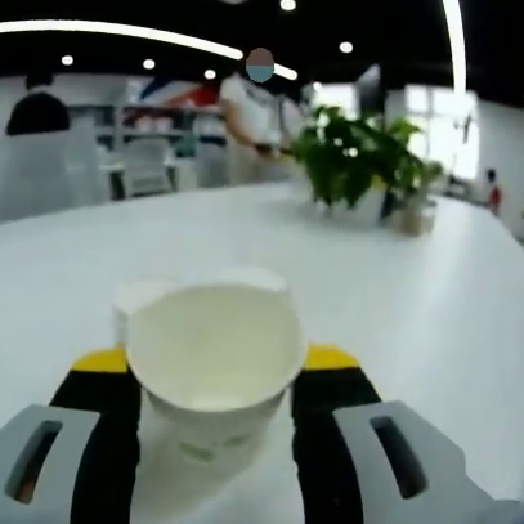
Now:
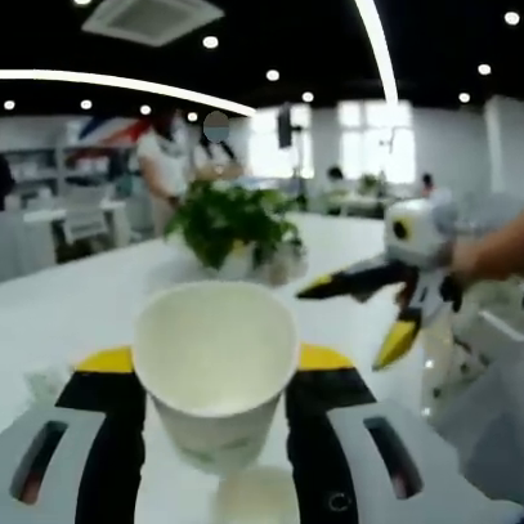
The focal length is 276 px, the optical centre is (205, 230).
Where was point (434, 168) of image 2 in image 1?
[498, 164]
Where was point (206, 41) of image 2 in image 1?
[284, 3]
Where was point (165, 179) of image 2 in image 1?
[251, 126]
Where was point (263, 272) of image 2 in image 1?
[393, 220]
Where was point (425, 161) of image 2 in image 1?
[489, 156]
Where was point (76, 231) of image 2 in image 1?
[136, 184]
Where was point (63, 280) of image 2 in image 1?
[143, 211]
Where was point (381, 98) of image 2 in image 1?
[449, 86]
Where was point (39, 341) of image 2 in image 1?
[119, 276]
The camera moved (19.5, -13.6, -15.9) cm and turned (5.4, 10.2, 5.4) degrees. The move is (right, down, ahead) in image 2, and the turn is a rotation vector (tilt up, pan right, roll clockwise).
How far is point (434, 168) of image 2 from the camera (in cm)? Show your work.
In image 1: (498, 164)
Lens distortion: too large to triangulate
Depth ~ 383.3 cm
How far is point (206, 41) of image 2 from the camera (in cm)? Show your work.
In image 1: (284, 3)
Lens distortion: too large to triangulate
Depth ~ 248.5 cm
